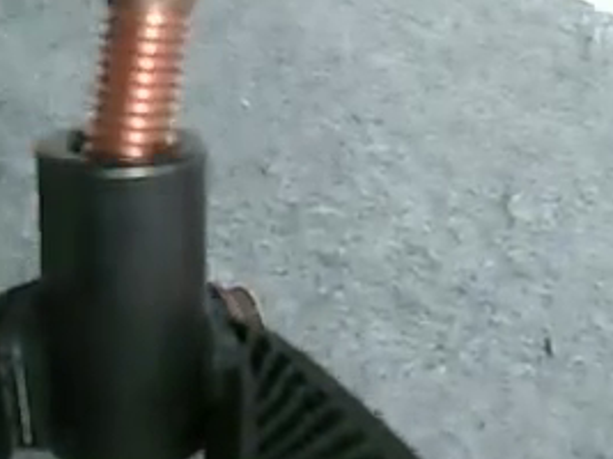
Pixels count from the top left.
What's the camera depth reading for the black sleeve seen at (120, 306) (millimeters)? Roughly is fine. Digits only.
112
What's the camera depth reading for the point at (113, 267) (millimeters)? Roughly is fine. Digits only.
111
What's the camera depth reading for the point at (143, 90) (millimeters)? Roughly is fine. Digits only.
110
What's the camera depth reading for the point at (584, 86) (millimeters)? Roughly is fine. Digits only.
410
